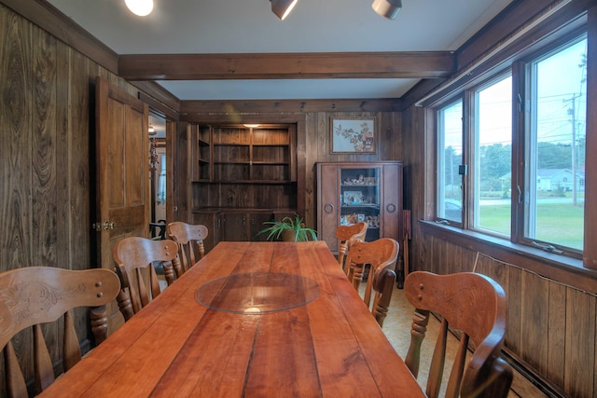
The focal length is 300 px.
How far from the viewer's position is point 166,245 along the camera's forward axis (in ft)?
5.28

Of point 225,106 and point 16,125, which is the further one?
point 225,106

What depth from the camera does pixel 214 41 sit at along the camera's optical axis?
7.93ft

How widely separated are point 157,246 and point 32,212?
0.99 meters

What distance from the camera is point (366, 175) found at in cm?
376

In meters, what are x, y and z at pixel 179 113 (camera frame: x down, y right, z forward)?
(-1.18, -1.63, 4.07)

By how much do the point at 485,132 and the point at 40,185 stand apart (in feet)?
10.8

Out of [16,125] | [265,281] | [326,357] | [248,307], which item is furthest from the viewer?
[16,125]

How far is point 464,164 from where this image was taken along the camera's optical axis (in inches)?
105

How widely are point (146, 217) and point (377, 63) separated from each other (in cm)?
260

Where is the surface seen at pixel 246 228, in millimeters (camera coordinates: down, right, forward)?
(432, -748, 4293)

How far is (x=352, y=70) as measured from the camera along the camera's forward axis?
8.64 feet

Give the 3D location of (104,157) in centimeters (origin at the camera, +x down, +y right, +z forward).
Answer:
(-31, -149, 228)

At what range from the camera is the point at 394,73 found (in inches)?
104

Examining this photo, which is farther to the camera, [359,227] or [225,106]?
[225,106]

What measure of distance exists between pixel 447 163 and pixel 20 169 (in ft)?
11.5

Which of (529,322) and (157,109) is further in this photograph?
(157,109)

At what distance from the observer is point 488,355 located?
51 cm

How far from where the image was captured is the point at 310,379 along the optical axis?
653mm

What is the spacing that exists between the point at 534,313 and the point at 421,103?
7.73 feet

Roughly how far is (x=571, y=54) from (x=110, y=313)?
12.2ft

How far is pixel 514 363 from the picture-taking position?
188 cm

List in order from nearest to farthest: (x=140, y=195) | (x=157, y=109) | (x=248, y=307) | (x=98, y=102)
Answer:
(x=248, y=307) → (x=98, y=102) → (x=140, y=195) → (x=157, y=109)
